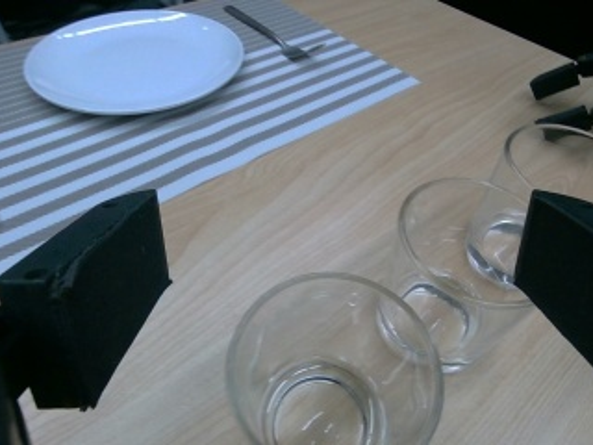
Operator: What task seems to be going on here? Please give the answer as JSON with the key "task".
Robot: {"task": "setting a table"}
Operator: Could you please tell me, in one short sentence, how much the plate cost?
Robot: I'm sorry, but I can't tell the plate's price from a photo.
Operator: what is distance of the fork at (273, 34) to the camera
Roughly is fine.
Robot: 47 cm, roughly.
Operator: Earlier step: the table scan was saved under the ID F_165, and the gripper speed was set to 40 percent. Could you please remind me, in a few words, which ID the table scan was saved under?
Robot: Saved under F_165
Operator: Depth estimate for the striped placemat at (206, 130), please. Roughly is fine.
Robot: 35 cm.
Operator: In this picture, how far from the camera is the spot at pixel (39, 427)? Roughly is fine.
Robot: 20 cm.
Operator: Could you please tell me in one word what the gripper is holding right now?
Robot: Nothing
